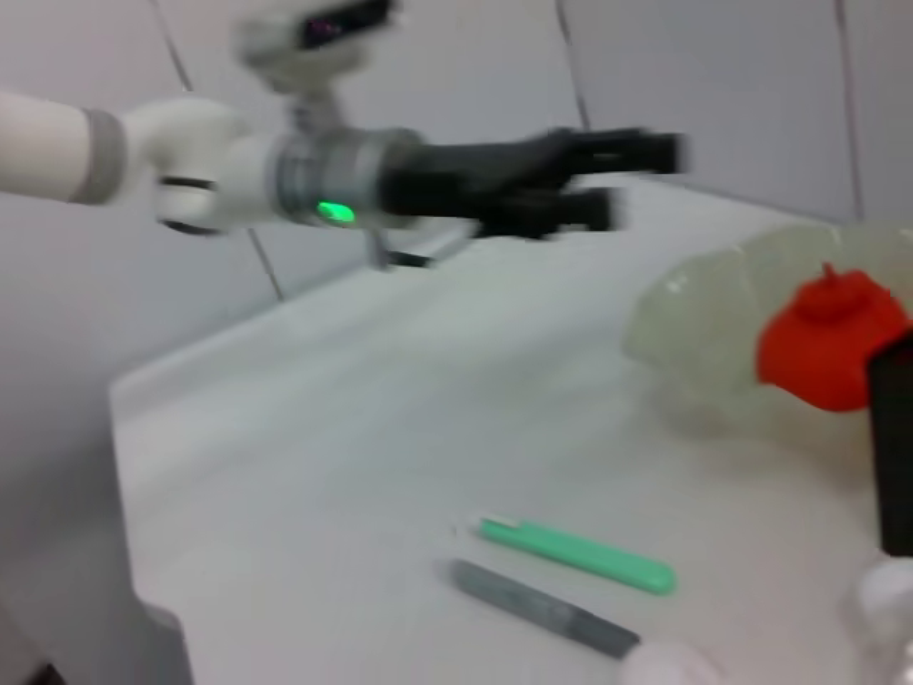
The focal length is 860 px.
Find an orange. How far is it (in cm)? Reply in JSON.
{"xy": [829, 338], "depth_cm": 48.9}
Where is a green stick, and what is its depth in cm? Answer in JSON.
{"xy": [579, 555], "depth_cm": 45.4}
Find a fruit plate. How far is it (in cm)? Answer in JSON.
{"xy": [698, 330], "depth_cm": 58.6}
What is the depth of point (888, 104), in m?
0.62
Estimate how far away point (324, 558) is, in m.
0.53
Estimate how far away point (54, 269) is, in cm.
84.4
